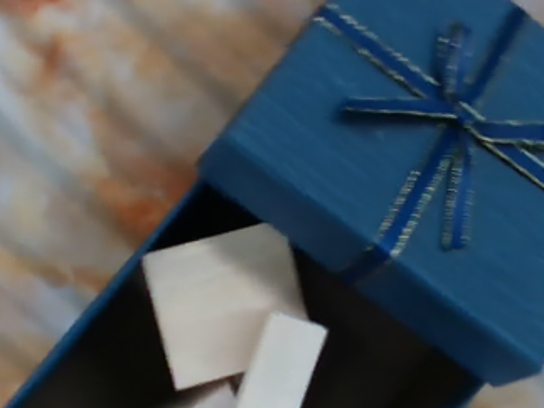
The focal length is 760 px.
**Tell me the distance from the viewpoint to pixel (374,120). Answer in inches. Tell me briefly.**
Approximately 11.8 inches.

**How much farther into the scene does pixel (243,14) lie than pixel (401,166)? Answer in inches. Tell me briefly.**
It's 3.0 inches deeper.

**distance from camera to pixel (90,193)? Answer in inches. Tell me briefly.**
Approximately 14.6 inches.

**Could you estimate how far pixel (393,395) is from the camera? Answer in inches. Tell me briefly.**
About 14.9 inches from the camera.

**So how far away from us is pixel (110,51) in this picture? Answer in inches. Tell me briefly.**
About 14.6 inches.

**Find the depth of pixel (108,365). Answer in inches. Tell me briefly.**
Somewhere near 14.5 inches.

